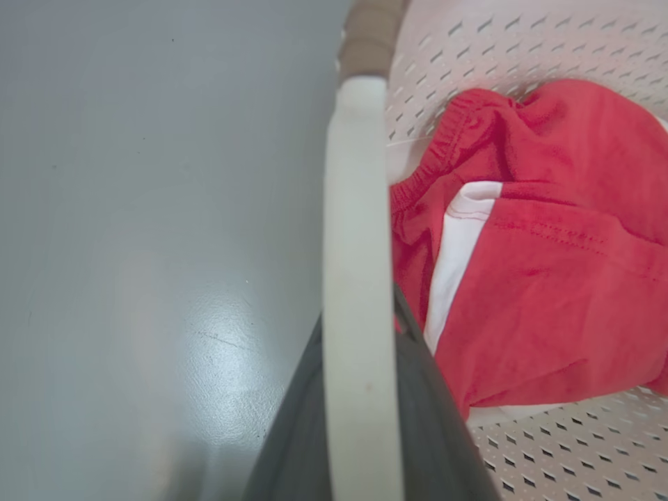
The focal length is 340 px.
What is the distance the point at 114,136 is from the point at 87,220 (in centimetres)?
8.9

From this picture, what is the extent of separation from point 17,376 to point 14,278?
9.3 cm

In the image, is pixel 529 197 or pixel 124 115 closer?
pixel 529 197

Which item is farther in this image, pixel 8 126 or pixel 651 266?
pixel 8 126

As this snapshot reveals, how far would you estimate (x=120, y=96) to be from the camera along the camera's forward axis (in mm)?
357

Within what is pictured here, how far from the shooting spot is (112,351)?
1.026 feet

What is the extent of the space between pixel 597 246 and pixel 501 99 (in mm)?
93

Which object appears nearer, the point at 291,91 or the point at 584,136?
the point at 584,136

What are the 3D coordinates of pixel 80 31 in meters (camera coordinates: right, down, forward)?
(-0.255, -0.220, 0.348)

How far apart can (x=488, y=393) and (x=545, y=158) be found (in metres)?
0.13

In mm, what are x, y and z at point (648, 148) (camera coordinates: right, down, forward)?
(183, -60, 172)

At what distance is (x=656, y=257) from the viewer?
0.537 ft

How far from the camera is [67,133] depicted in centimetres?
35.2

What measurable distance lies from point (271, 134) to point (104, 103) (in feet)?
0.57

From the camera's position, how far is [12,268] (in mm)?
345

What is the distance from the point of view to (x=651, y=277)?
0.541 feet

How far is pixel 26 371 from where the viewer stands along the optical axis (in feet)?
1.13

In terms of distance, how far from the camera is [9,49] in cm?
34.0

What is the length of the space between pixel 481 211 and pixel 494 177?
0.086ft

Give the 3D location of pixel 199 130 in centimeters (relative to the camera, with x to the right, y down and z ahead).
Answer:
(-14.0, -12.5, 36.3)

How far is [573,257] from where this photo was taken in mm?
161
